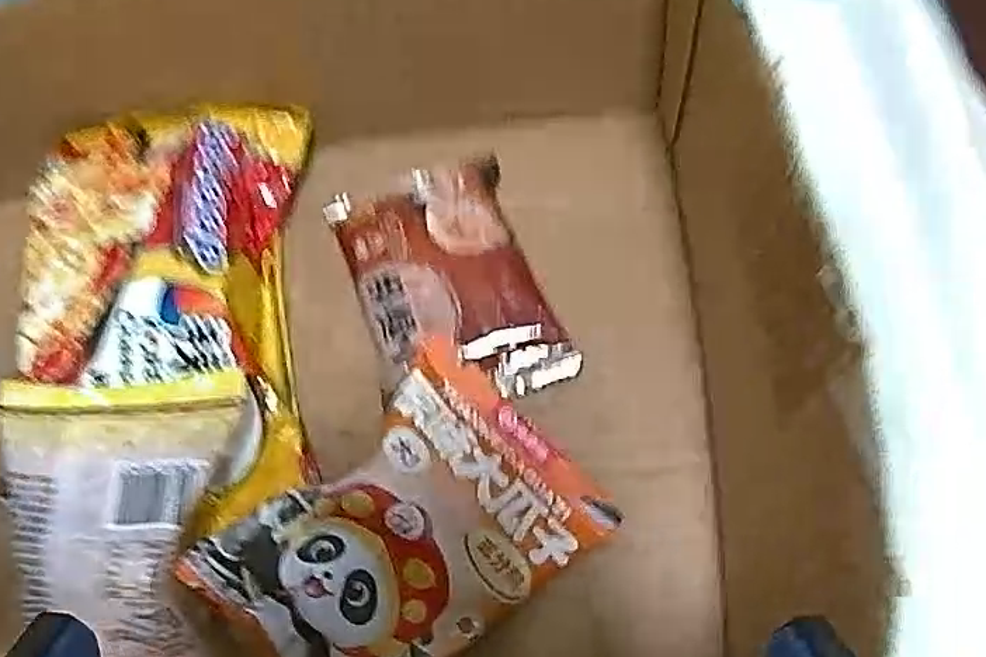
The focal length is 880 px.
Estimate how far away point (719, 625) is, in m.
0.25
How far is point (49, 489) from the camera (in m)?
0.25
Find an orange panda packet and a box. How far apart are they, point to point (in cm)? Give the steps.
Orange panda packet: pixel (367, 579), depth ≈ 24.6 cm
Box: pixel (577, 40), depth ≈ 29.0 cm
Offset in the image plane ≈ 19.1 cm
Depth offset = 29.0 - 24.6 = 4.4 cm
Distance = √(offset in the image plane² + depth offset²) = √(19.1² + 4.4²) = 19.6 cm
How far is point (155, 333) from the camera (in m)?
0.28
